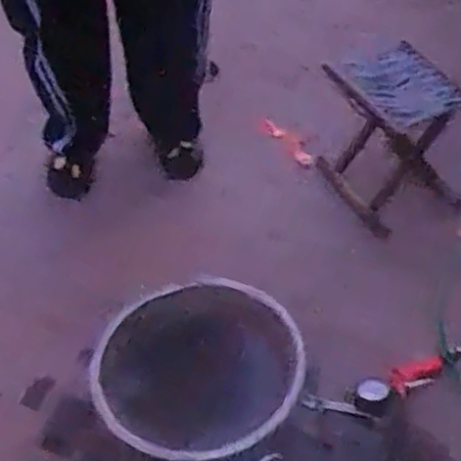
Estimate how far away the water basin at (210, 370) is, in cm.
129.4
